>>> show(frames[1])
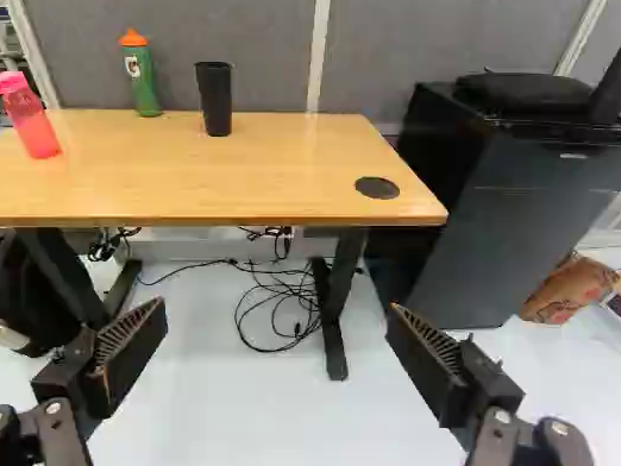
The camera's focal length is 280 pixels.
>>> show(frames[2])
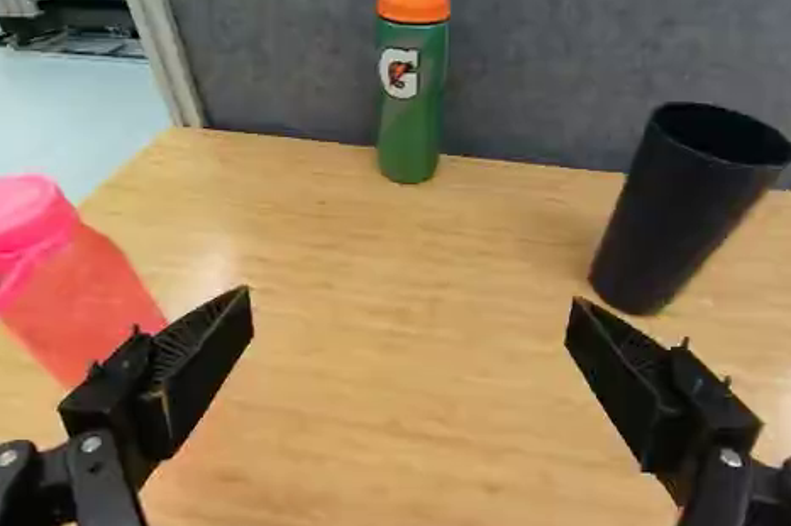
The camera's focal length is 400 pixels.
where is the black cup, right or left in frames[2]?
right

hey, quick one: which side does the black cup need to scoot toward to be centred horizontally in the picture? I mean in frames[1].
right

